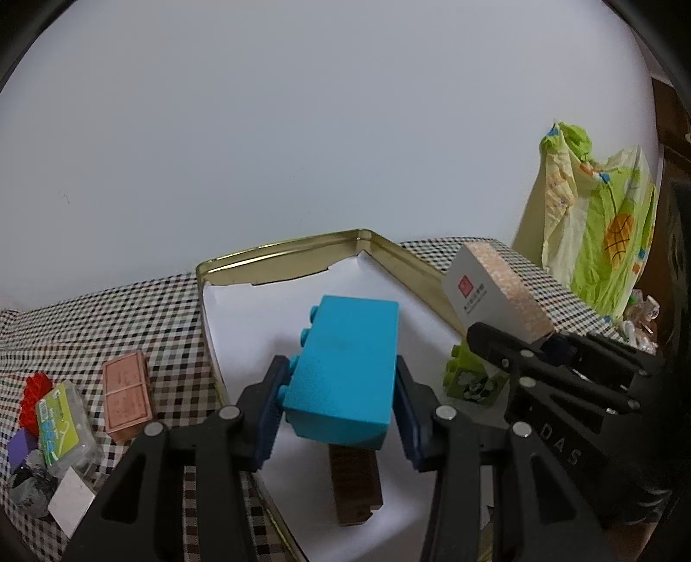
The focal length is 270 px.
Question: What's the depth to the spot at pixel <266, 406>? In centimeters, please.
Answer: 7.8 centimeters.

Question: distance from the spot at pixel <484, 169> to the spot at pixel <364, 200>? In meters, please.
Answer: 0.241 meters.

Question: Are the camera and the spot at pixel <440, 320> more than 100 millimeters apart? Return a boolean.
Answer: True

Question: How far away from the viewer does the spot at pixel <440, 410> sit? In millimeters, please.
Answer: 75 millimeters.

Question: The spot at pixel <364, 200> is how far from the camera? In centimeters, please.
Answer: 34.8 centimeters.

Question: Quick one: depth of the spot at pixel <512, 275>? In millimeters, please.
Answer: 132 millimeters.

